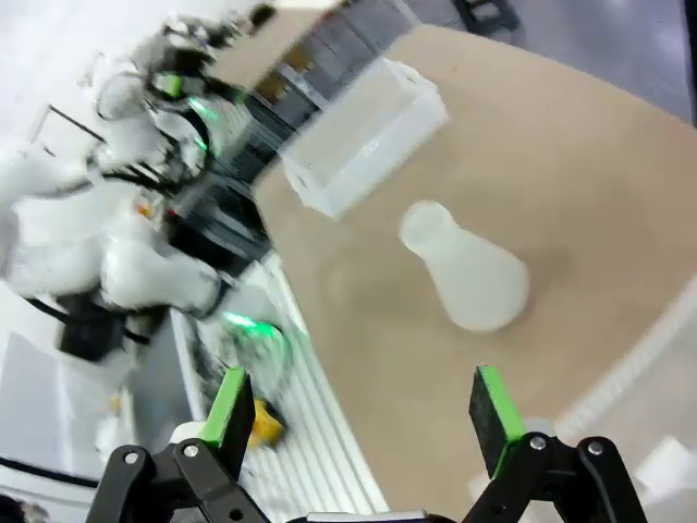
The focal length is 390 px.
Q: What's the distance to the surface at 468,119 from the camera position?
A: ~58.7 centimeters
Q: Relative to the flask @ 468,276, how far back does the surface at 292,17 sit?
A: ~119.1 centimeters
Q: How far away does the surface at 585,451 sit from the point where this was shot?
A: ~8.1 centimeters
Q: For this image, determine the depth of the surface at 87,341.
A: ~239.1 centimeters
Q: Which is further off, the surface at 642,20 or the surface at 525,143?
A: the surface at 642,20
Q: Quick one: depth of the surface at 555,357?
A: ~36.8 centimeters
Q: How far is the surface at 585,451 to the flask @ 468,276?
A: ~28.4 centimeters
